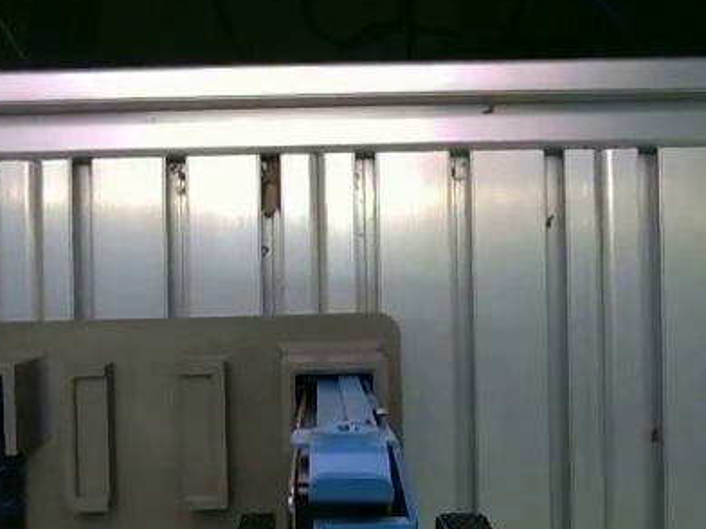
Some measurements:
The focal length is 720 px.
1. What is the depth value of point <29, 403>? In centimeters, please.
27.5 cm.
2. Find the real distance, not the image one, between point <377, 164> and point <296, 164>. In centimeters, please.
3.4 cm.
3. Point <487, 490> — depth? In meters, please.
0.304 m.
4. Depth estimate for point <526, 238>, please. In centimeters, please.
30.7 cm.
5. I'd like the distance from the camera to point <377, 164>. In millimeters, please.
305 mm.
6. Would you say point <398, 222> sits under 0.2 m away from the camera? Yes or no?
No.
